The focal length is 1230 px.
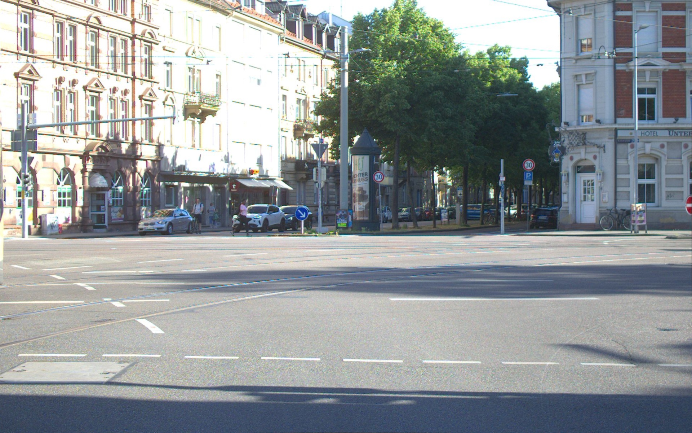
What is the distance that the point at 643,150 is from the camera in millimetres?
57419

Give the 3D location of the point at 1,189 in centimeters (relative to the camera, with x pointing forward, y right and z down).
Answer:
(1664, -461, -30)

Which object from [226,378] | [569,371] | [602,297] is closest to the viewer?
[226,378]

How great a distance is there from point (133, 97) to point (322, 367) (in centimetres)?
6341

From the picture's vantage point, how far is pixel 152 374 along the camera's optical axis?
390 inches

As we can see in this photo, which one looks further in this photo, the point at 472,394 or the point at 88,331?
the point at 88,331

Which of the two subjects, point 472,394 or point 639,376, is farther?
point 639,376

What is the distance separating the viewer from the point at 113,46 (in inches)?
2747

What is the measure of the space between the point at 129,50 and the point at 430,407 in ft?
214

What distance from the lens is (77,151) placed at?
216 ft

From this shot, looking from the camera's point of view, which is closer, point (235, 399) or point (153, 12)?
point (235, 399)

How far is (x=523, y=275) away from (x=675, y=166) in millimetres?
38067

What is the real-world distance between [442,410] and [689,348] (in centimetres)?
458

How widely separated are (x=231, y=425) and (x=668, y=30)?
174 feet

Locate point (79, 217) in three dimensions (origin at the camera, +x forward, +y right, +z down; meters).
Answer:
(66.66, -14.24, 0.30)

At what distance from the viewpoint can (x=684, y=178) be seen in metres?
57.5

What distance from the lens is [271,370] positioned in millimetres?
10196

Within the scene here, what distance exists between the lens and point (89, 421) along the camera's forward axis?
26.3ft

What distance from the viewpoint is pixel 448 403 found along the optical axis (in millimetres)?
8858

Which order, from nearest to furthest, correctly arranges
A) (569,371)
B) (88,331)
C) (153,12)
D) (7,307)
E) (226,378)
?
(226,378) → (569,371) → (88,331) → (7,307) → (153,12)

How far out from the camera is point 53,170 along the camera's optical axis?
6310cm

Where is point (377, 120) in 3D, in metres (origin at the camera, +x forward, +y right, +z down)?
(71.67, 1.98, -5.28)

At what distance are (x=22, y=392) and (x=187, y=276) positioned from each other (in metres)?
12.3
